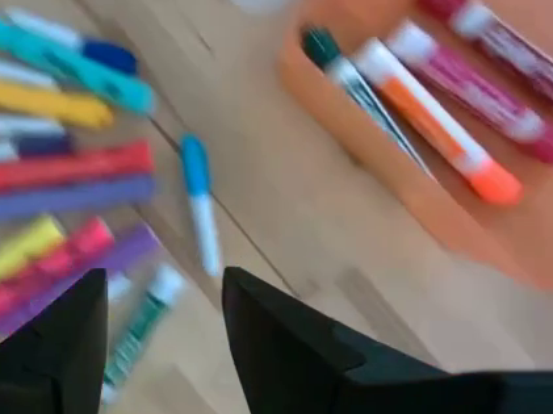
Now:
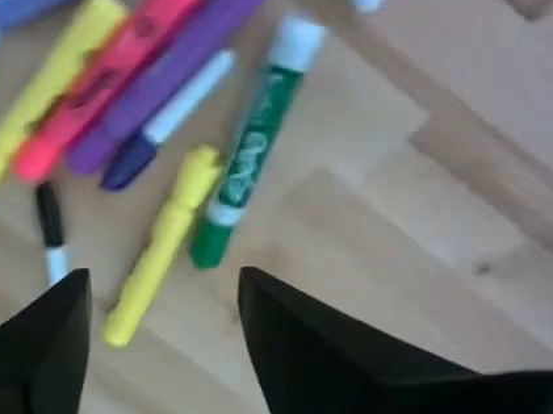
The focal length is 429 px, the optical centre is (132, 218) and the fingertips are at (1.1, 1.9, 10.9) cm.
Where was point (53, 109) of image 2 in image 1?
out of view
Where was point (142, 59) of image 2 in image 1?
[67, 271]
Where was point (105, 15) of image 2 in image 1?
[48, 233]
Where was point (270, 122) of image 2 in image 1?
[143, 332]
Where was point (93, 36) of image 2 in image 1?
[37, 244]
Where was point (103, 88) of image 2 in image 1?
[35, 282]
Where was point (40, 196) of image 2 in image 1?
out of view
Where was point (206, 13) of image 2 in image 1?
[118, 253]
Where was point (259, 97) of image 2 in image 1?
[138, 313]
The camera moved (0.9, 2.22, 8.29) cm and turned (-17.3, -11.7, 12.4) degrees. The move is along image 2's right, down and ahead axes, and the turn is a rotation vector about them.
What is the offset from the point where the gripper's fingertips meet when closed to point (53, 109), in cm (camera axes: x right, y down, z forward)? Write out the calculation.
Same point in image 1: out of view, so can't triangulate
Depth ~ 20.5 cm
Right of the camera = (x - centre x) * depth / focal length = (53 - 132) * 20.5 / 429 = -3.8 cm
Down from the camera = (y - centre y) * depth / focal length = (109 - 218) * 20.5 / 429 = -5.2 cm
Offset = (right, down, depth) - fingertips = (-3.8, -5.2, 20.5) - (1.1, 1.9, 10.9) = (-4.9, -7.1, 9.6) cm
Is that point where the fingertips would close? no
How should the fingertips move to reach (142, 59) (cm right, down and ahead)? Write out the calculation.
Same point in image 1: (67, 271)
Lens distortion: small
Without the rotation = (67, 271) rotated by (17.3, 11.7, -12.4) degrees = (154, 144)
Parallax in y = 144 - 59 = 85 px
Pixels from centre = 144 - 218 = -74 px
Depth = (focal length * move down - pixels from centre * move ahead) / parallax = (429 * 2.22 - (-74) * 8.29) / 85 = (952.38 - (-613.46)) / 85 = 1565.84 / 85 = 18.4 cm
Right of the camera = (x - centre x) * depth / focal length = (142 - 132) * 18.4 / 429 = 0.4 cm
Down from the camera = (y - centre y) * depth / focal length = (59 - 218) * 18.4 / 429 = -6.8 cm
Offset = (right, down, depth) - fingertips = (0.4, -6.8, 18.4) - (1.1, 1.9, 10.9) = (-0.7, -8.7, 7.5) cm
Is that point where the fingertips would close? no
